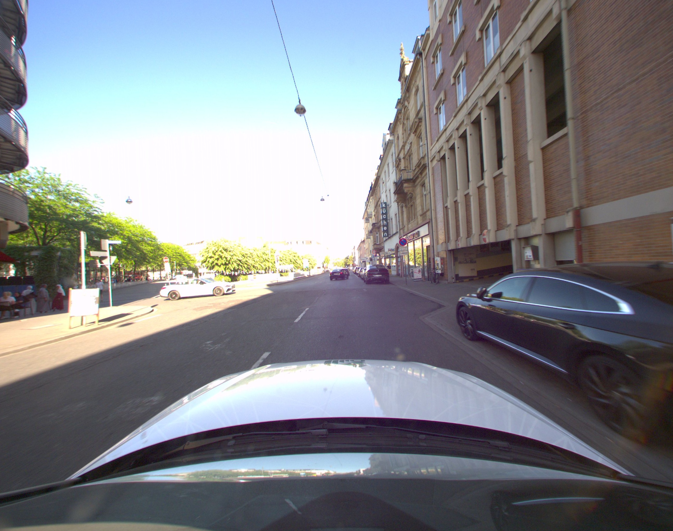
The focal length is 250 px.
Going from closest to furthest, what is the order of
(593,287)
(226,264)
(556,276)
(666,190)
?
(593,287), (556,276), (666,190), (226,264)

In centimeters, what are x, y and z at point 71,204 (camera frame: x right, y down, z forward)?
(-3263, -712, 3046)

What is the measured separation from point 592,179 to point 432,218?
11.2 m

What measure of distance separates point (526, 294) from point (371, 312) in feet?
17.2

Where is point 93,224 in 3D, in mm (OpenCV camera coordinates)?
(-30302, -4771, 30776)

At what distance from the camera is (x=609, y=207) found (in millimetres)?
6048

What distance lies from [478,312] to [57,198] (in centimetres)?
4449

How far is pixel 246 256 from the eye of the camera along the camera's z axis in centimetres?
4998

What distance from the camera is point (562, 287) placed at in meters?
2.87

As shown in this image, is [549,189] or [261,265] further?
[261,265]

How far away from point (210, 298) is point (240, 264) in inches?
1071

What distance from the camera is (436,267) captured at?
1697cm

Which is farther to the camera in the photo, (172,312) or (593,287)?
(172,312)

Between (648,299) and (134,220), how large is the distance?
214ft

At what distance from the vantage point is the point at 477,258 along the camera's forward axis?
16417 mm

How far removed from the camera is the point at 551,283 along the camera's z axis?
3.06 metres

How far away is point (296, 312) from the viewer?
8707mm

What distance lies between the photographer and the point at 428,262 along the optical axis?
20.5 m

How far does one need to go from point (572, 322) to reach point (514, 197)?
8652 millimetres

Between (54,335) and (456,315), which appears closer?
(456,315)

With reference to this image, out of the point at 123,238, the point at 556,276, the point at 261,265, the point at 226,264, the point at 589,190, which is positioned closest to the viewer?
the point at 556,276

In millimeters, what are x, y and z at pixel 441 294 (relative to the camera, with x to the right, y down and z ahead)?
(4625, 1416, 11660)

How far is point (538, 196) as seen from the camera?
8177 mm
